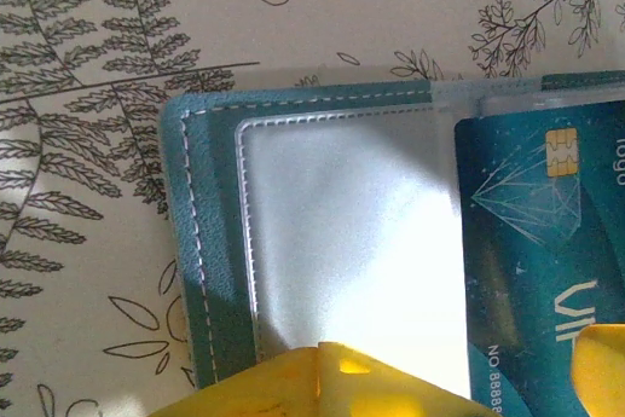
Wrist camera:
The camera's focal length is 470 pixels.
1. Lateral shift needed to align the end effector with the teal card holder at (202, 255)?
Maybe 2 centimeters to the left.
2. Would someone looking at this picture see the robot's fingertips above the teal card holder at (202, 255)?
No.
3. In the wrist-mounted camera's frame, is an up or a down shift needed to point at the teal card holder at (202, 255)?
Looks like up.
